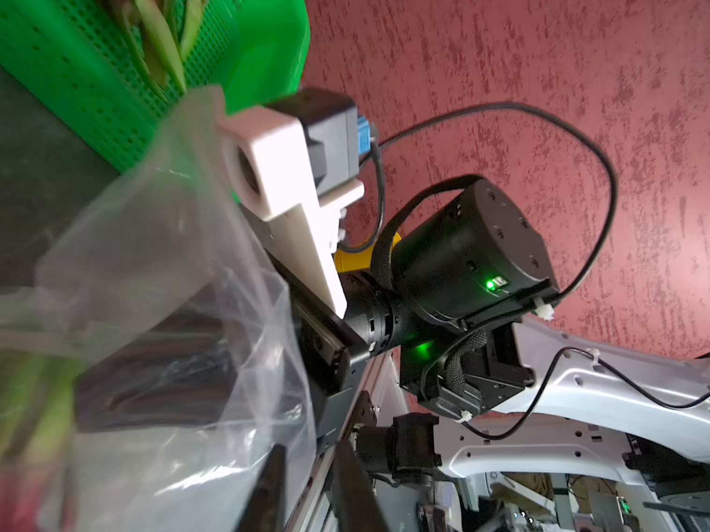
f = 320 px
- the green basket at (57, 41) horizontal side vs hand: Left
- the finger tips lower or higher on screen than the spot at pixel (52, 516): Higher
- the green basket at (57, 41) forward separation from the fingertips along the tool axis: 12 centimetres
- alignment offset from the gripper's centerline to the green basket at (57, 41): Left 12 centimetres; up 11 centimetres
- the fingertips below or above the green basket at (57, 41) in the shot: Below
